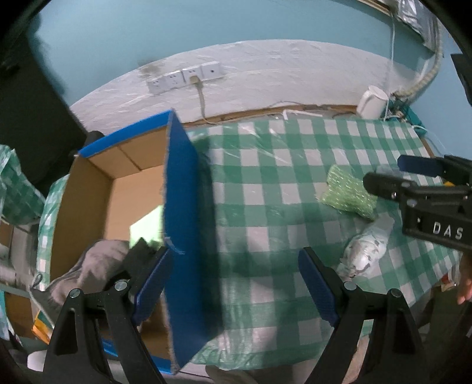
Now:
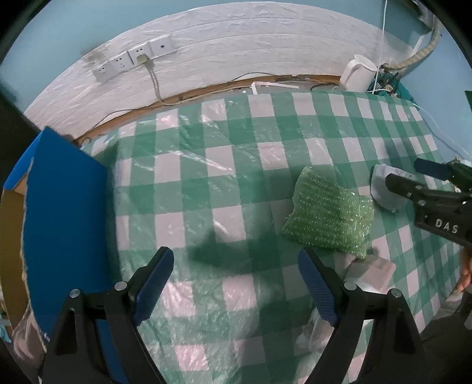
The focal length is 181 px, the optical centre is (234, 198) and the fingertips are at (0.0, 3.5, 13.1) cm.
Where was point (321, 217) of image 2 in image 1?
[344, 193]
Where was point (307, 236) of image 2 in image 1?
[337, 203]
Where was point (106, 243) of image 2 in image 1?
[198, 200]
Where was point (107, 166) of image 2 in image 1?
[199, 151]
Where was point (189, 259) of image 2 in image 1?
[266, 211]
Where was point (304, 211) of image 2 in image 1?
[334, 189]
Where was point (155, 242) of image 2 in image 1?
[243, 199]
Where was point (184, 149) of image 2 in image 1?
[260, 148]
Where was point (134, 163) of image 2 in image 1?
[225, 152]
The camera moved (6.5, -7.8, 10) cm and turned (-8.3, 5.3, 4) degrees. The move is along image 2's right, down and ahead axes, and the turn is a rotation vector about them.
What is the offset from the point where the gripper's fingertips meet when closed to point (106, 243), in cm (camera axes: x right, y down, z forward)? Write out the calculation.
Same point in image 1: (198, 200)
Lens distortion: too large to triangulate
Depth by eye ≈ 15.9 cm
Right of the camera ≈ -14.2 cm
Down from the camera ≈ 4.9 cm
From the fingertips = (right, down, depth) − fingertips = (-14.2, 4.9, 15.9) − (0.0, 3.5, 13.1) = (-14.2, 1.4, 2.8) cm
If I closed now, would that point be between the fingertips? no
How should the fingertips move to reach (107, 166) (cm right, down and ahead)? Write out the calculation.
Same point in image 1: (199, 151)
Lens distortion: too large to triangulate
Depth by eye ≈ 18.2 cm
Right of the camera ≈ -15.9 cm
Down from the camera ≈ -4.1 cm
From the fingertips = (right, down, depth) − fingertips = (-15.9, -4.1, 18.2) − (0.0, 3.5, 13.1) = (-15.9, -7.6, 5.1) cm
If I closed now, would that point be between the fingertips? no
